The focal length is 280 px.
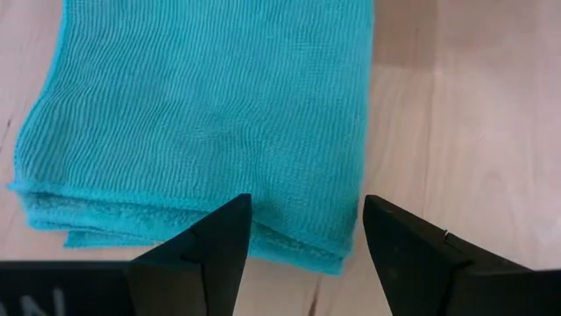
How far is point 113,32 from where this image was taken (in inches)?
5.45

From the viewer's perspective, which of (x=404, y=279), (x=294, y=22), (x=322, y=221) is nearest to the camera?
(x=404, y=279)

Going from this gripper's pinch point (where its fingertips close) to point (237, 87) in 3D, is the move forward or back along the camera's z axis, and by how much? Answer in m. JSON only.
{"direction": "forward", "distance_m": 0.021}

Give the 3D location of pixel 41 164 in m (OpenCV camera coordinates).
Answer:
(-0.105, 0.002, 0.122)

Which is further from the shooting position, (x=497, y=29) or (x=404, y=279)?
(x=497, y=29)

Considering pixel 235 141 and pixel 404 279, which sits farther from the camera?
pixel 235 141

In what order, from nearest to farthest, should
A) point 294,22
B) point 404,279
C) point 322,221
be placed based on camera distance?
1. point 404,279
2. point 322,221
3. point 294,22

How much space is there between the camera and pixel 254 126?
0.407 feet

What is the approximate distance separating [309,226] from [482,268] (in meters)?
0.063

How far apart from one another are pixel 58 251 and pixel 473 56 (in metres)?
0.223

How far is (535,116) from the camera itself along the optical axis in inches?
5.25

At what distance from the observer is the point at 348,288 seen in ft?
0.399

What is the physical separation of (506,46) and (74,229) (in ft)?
0.739

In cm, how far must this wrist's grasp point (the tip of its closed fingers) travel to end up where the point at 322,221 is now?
0.8

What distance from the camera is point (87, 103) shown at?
12.9cm

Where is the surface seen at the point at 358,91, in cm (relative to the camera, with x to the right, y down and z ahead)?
(3.4, -3.1, 12.5)

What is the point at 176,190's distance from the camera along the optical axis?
0.119 m

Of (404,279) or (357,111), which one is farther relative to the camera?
(357,111)

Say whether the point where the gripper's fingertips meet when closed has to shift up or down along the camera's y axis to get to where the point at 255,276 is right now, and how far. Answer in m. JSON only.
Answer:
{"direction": "down", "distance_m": 0.031}

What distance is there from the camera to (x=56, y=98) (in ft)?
0.423

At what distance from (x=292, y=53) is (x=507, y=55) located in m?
0.109

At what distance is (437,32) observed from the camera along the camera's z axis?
0.145 meters

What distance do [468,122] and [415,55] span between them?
1.65 inches

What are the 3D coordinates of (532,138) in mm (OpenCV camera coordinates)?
(117, -11, 131)

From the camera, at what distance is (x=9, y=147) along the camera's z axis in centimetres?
14.4

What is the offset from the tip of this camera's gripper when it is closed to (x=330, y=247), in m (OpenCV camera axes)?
(0.009, 0.015, 0.001)

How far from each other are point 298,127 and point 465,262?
7.9cm
